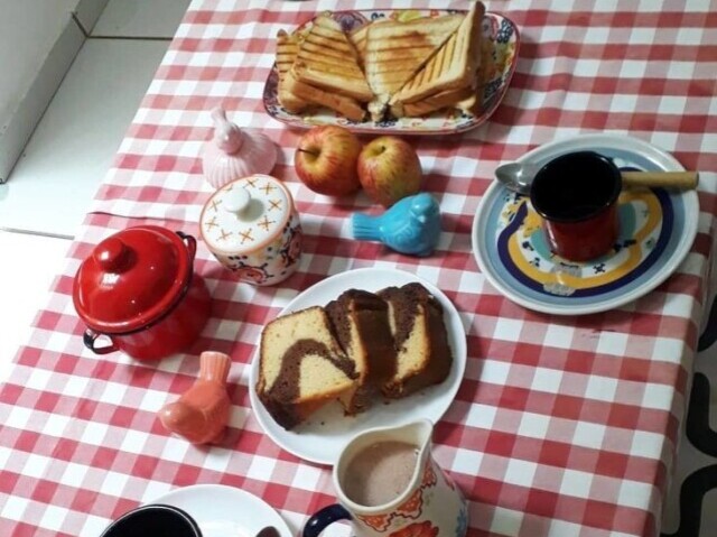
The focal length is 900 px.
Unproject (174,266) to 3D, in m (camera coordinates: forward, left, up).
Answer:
(1.01, 0.21, 0.00)

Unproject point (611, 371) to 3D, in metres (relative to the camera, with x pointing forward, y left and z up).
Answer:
(0.89, -0.25, -0.10)

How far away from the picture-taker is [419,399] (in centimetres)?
92

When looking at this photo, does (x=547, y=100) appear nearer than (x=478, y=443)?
No

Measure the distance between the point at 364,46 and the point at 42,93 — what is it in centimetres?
91

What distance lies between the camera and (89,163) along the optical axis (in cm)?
173

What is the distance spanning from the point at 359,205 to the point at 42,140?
952 mm

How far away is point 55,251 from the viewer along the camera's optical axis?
1630 millimetres

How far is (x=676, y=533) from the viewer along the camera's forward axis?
113 centimetres

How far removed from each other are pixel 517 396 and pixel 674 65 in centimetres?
46

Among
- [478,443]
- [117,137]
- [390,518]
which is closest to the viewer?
[390,518]

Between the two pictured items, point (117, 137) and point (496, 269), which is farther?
point (117, 137)

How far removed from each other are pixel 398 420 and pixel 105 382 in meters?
0.37

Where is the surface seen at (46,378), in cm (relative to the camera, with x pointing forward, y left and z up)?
(108, 37, -13)

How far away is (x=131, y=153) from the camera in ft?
4.12

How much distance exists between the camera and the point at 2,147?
1.75 m

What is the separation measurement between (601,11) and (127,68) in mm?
1055

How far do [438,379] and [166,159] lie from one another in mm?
537

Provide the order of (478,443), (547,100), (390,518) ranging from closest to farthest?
1. (390,518)
2. (478,443)
3. (547,100)

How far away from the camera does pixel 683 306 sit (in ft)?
2.94

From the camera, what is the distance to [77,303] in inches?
39.8

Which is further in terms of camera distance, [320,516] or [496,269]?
[496,269]

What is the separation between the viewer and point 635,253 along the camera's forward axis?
931 millimetres
